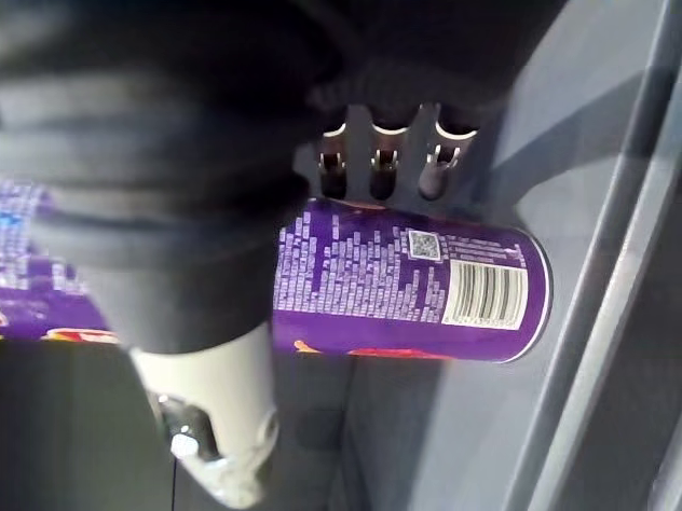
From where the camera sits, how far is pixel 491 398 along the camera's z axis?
0.17 meters

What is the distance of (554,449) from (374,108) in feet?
0.51

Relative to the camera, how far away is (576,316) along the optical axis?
132mm

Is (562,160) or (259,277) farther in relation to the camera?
(562,160)

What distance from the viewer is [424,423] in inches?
8.76

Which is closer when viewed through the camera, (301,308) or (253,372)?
(253,372)

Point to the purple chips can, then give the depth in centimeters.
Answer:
(427,281), 12.0 centimeters

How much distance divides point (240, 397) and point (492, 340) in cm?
10.1

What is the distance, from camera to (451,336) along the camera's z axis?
126mm

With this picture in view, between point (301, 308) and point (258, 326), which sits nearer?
point (258, 326)

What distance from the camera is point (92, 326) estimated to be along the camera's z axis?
0.332ft

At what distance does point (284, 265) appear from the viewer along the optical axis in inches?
4.34

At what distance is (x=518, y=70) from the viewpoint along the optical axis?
71 millimetres

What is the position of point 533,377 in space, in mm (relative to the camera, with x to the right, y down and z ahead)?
(84, 54, 143)

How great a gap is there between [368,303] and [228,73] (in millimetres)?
87

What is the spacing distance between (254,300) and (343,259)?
0.05m

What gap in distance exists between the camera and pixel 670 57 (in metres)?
0.11

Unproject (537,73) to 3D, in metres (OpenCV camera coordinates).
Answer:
(0.094, -0.087, 0.162)
